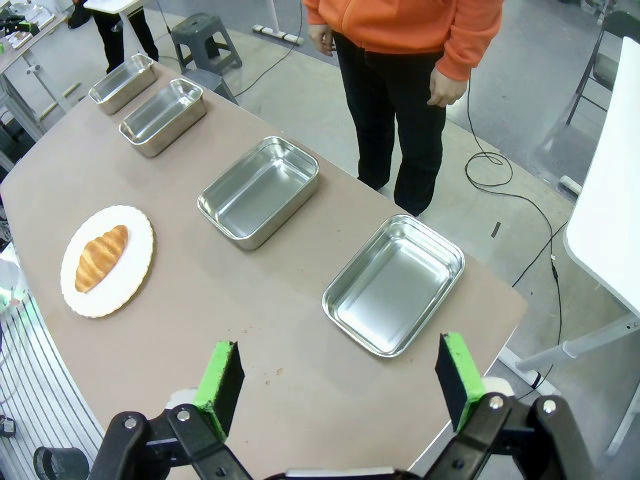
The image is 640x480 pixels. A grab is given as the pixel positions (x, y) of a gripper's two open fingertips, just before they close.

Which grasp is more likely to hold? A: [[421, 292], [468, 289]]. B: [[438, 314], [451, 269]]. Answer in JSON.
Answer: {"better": "A", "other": "finger_hits_object"}

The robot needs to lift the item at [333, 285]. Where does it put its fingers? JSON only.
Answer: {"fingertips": [[357, 239], [377, 272]]}

